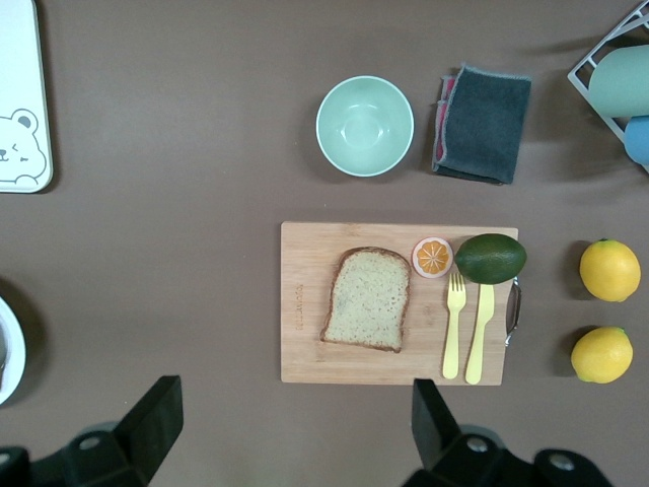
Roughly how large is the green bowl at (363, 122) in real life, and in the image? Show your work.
Real size: about 12.0 cm
Opposite edges: (365, 76), (365, 176)
Apparent size = 176 - 76 = 100 px
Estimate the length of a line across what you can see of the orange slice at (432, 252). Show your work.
Real size: about 5.6 cm
Opposite edges: (432, 237), (432, 277)
Apparent size = 277 - 237 = 40 px
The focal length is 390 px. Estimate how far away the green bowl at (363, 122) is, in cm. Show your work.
Distance = focal length * real size / apparent size = 390 * 12.0 / 100 = 46.8 cm
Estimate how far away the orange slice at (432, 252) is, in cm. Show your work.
Distance = focal length * real size / apparent size = 390 * 5.6 / 40 = 54.6 cm
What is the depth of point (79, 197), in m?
0.548
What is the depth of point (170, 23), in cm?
51.1
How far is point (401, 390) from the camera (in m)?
0.593
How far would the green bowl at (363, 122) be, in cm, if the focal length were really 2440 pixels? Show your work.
Distance = focal length * real size / apparent size = 2440 * 12.0 / 100 = 292.8 cm
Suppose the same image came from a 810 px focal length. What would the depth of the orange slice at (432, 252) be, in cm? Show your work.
Distance = focal length * real size / apparent size = 810 * 5.6 / 40 = 113.4 cm
